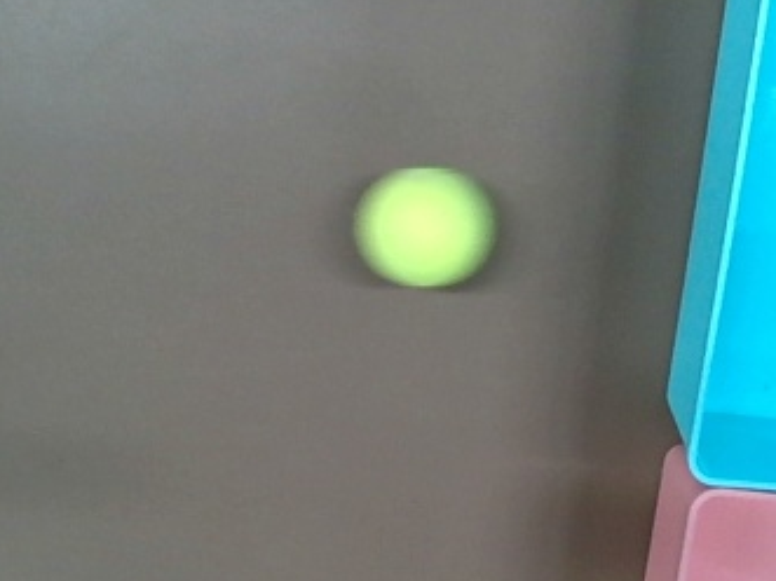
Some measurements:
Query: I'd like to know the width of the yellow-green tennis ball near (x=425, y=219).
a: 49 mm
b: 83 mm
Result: b
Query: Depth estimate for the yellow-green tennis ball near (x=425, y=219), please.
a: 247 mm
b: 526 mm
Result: b
